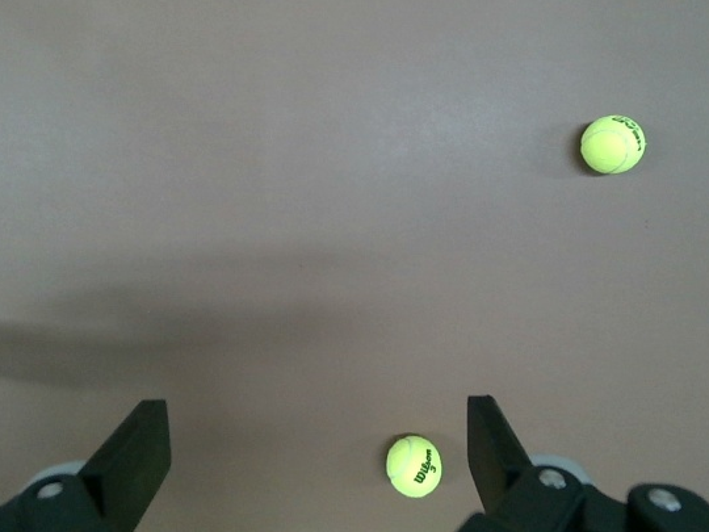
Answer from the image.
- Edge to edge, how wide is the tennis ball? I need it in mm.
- approximately 68 millimeters
